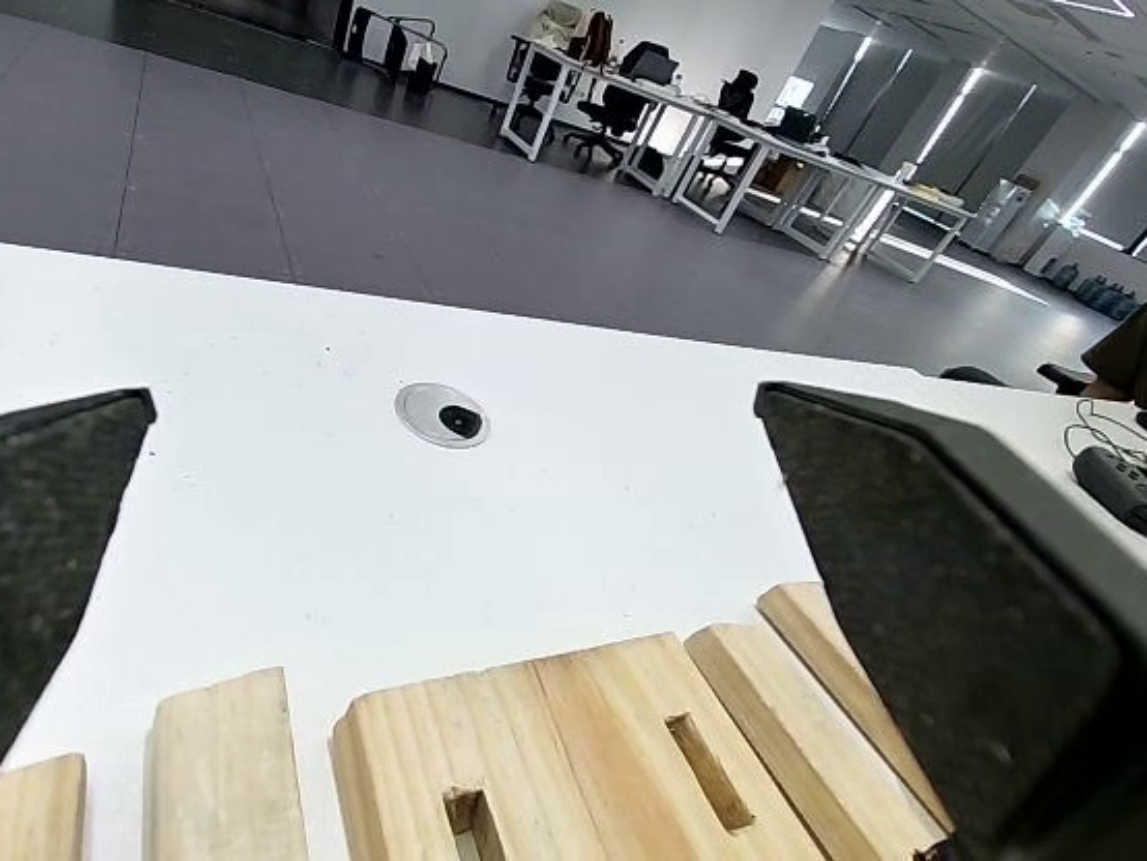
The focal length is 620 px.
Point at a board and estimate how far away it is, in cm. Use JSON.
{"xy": [601, 752], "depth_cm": 20.6}
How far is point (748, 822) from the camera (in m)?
0.205
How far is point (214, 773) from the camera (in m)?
0.167
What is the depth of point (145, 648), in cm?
21.0
